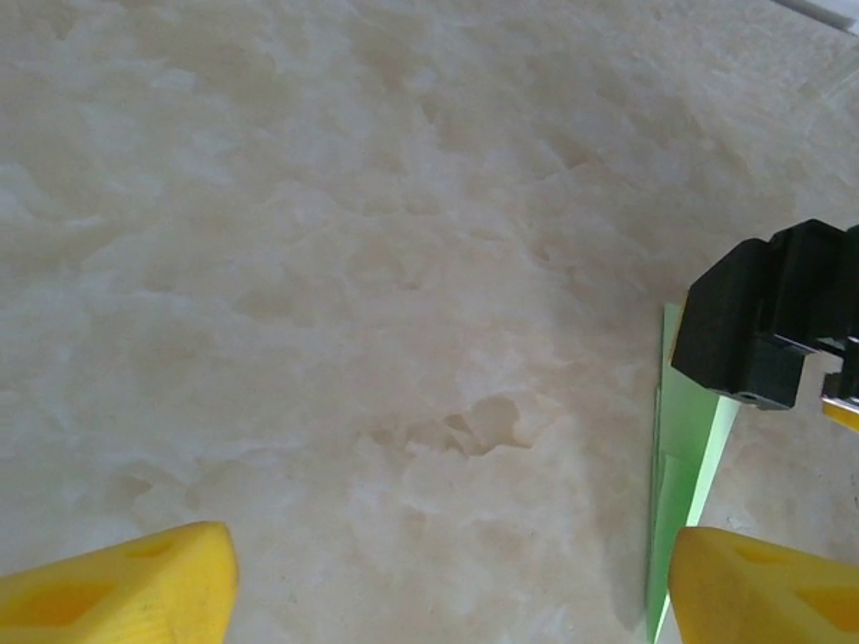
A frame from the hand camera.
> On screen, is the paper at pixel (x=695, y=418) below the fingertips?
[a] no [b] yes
a
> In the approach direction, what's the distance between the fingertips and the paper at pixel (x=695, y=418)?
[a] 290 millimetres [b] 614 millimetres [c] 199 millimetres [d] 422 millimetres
c
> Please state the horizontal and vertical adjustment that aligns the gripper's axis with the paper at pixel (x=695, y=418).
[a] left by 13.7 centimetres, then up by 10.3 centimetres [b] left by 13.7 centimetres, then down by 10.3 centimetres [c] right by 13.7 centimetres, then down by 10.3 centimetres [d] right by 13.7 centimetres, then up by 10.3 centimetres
c
